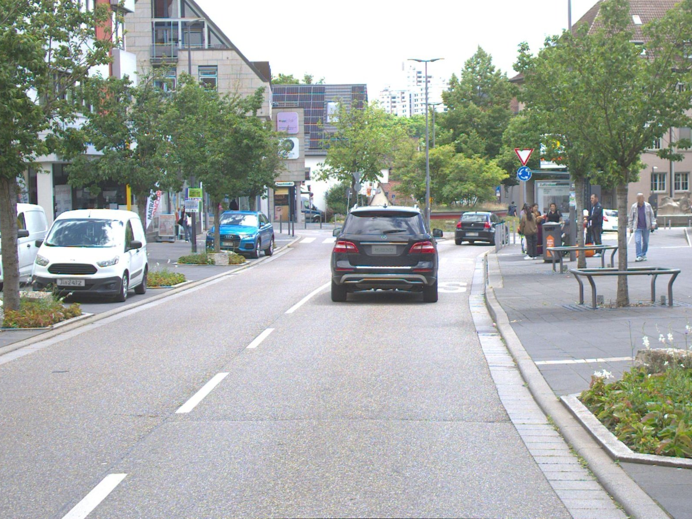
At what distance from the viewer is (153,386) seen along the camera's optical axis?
46.1ft

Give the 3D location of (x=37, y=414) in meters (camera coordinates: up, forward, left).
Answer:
(-1.27, 12.23, 2.53)

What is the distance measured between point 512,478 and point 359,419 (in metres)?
2.66

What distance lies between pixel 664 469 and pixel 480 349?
8.58m

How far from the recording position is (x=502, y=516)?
790 centimetres

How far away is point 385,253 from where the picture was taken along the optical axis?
1002 inches

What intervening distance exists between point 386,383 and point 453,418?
2350mm

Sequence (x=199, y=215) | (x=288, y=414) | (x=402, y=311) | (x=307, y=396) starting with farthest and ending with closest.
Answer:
(x=199, y=215), (x=402, y=311), (x=307, y=396), (x=288, y=414)

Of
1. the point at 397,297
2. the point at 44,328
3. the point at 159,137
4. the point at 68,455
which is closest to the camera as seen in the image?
the point at 68,455

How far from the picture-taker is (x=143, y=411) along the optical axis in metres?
12.2

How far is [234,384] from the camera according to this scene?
549 inches

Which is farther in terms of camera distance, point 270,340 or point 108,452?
point 270,340

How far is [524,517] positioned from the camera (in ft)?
25.7

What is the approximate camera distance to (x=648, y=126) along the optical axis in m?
22.0

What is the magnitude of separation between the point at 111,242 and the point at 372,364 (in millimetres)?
14486

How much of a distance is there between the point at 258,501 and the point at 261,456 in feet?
5.45

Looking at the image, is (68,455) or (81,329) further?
(81,329)

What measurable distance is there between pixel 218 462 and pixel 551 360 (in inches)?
272

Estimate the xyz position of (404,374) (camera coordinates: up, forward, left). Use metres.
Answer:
(-1.14, 14.86, -0.59)

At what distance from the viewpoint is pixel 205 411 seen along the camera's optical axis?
12.2 m

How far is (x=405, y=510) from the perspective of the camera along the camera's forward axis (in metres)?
8.02

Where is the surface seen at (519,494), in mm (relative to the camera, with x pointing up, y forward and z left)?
(-1332, 8459, -991)

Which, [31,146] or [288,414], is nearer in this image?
[288,414]
